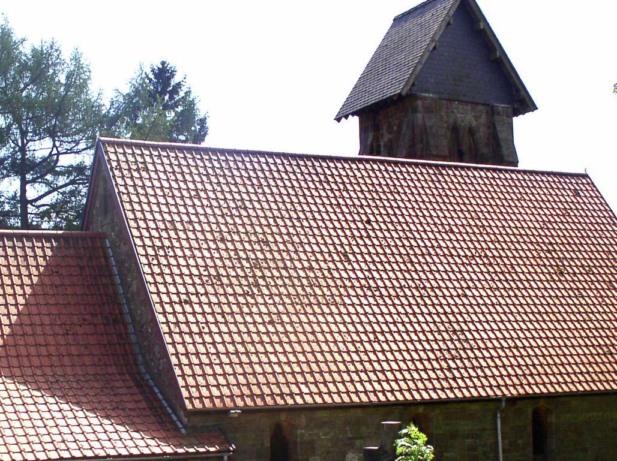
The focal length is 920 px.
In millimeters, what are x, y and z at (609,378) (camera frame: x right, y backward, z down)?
(6388, -20315, 3186)

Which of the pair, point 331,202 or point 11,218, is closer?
point 331,202

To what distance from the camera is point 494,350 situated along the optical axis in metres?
19.4

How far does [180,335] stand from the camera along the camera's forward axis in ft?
53.9

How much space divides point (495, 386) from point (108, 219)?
854cm

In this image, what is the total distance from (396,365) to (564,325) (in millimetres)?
5158

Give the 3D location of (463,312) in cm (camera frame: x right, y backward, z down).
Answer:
(329, -2008, 177)

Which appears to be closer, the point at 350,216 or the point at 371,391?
the point at 371,391

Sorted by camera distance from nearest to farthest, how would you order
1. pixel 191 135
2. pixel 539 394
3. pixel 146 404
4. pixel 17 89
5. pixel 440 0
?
pixel 146 404 < pixel 539 394 < pixel 440 0 < pixel 17 89 < pixel 191 135

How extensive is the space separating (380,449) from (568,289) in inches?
409

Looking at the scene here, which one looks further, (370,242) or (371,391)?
(370,242)

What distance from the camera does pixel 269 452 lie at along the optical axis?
16.0 metres

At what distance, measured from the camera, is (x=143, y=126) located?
1608 inches

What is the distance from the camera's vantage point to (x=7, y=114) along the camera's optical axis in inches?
1472

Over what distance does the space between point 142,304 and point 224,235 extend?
258cm

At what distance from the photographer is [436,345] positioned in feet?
62.0

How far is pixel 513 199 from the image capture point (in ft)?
80.6

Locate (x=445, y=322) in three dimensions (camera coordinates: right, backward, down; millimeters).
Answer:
(2845, -19615, 1929)

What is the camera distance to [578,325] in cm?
2140

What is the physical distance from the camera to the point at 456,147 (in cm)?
3043

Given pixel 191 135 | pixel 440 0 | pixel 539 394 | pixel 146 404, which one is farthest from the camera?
pixel 191 135

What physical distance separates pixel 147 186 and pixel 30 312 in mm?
3727

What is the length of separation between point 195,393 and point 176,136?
3220cm
